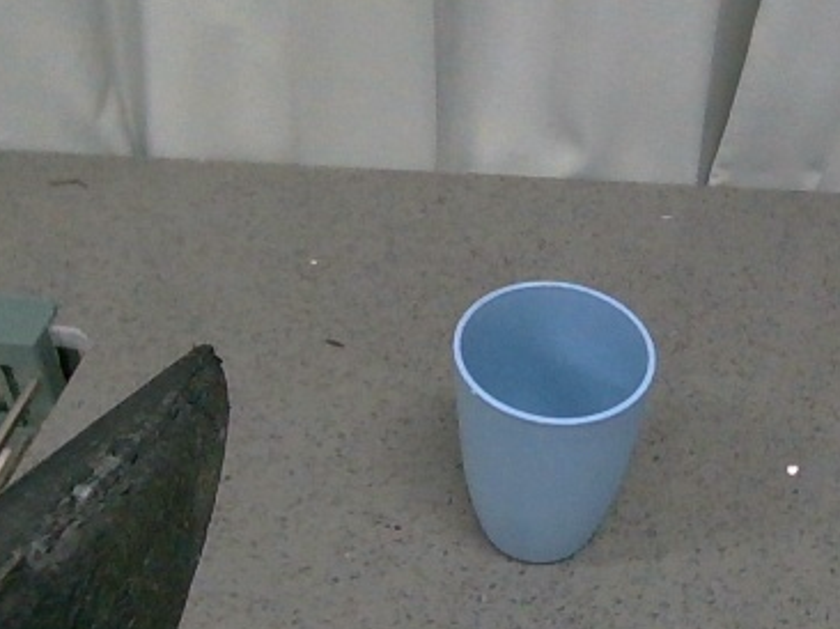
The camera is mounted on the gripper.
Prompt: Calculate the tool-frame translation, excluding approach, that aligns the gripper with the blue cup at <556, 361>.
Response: Right 0.8 centimeters, down 19.6 centimeters.

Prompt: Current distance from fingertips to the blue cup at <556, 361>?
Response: 31.2 centimeters.

